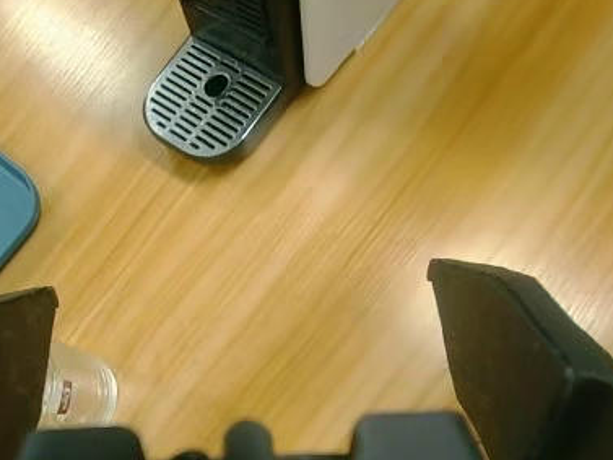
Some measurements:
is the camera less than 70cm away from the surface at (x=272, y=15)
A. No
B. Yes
B
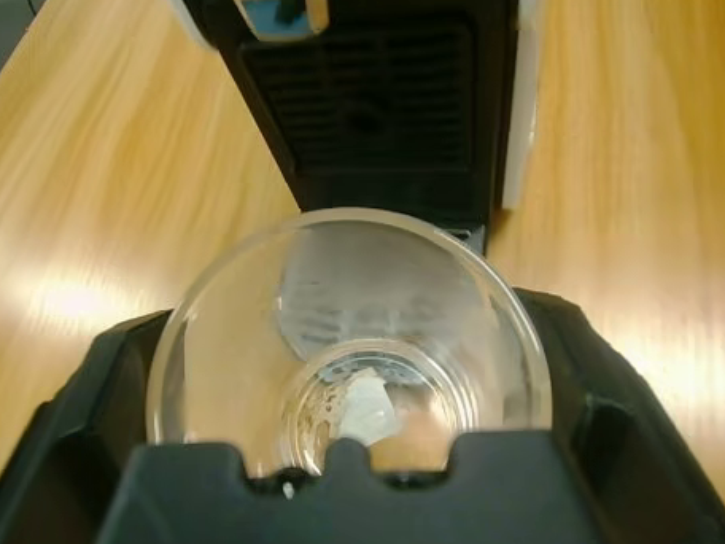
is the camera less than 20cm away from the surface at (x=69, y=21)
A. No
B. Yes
A
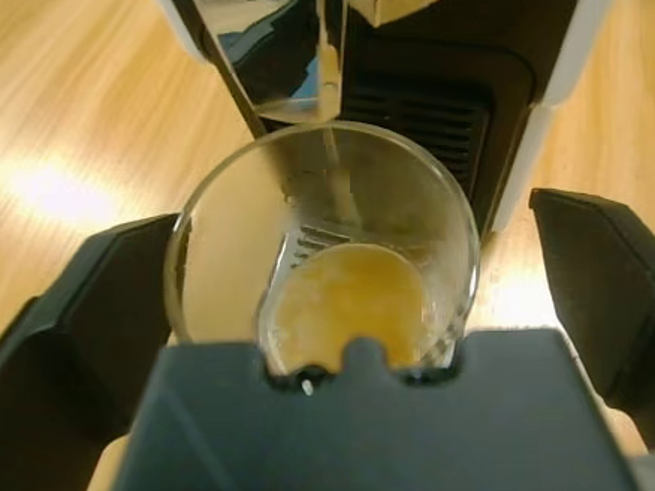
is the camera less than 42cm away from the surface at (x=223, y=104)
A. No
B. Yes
B
